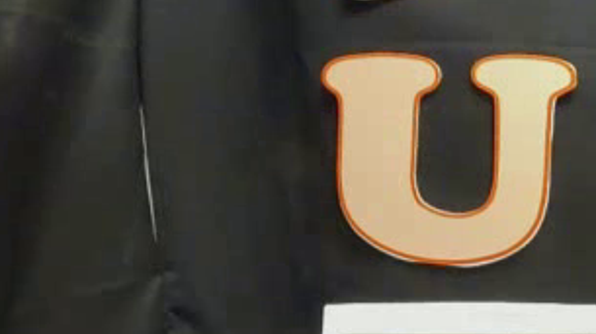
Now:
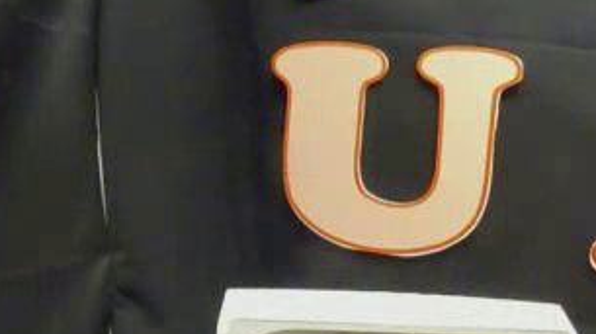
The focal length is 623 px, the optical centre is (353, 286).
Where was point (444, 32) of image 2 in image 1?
[495, 40]
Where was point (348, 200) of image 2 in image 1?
[406, 212]
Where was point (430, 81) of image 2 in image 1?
[485, 89]
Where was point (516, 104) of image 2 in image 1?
[571, 111]
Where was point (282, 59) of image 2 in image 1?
[332, 71]
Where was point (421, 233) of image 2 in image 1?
[480, 242]
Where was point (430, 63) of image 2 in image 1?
[484, 72]
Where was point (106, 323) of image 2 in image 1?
out of view
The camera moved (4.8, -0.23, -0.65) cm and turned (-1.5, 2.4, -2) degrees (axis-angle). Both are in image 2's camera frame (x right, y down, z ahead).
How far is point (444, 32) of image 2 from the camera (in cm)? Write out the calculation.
Same point in image 1: (495, 40)
Lens distortion: too large to triangulate
Depth by eye ~ 74.3 cm
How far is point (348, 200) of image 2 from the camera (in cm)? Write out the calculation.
Same point in image 1: (406, 212)
Lens distortion: too large to triangulate
Depth by eye ~ 83.2 cm
